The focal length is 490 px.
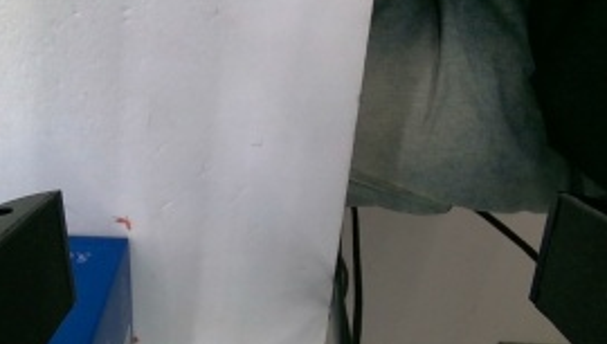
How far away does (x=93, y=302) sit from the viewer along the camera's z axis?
0.808ft

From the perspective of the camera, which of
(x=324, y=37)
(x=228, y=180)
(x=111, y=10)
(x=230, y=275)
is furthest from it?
(x=230, y=275)

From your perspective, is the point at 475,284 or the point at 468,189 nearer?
the point at 468,189

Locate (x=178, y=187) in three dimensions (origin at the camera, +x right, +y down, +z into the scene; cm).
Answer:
(-8.1, 1.0, 30.8)

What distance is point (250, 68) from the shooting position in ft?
0.954

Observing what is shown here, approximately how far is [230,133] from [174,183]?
49mm

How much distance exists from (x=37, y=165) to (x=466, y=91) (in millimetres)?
309

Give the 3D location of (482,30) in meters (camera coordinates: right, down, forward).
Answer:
(0.134, -0.107, 0.390)

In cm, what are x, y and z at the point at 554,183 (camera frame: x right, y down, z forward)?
(19.9, 1.0, 40.9)

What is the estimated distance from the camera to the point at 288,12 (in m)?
0.284

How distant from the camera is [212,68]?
287mm

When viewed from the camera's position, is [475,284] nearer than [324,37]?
No

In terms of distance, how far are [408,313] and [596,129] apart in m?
0.881

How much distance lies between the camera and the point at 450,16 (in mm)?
398

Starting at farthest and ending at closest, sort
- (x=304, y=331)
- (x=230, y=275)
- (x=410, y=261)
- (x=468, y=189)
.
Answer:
(x=410, y=261), (x=468, y=189), (x=304, y=331), (x=230, y=275)

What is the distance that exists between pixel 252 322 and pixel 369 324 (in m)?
0.848

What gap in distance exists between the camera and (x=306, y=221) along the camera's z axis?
0.331 m

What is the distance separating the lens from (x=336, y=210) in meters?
0.332

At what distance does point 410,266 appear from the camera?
1102 millimetres

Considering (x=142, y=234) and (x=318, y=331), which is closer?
(x=142, y=234)

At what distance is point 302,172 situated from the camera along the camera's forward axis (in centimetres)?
31.8

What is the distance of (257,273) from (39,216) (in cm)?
26.4

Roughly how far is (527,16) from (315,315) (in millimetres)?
269
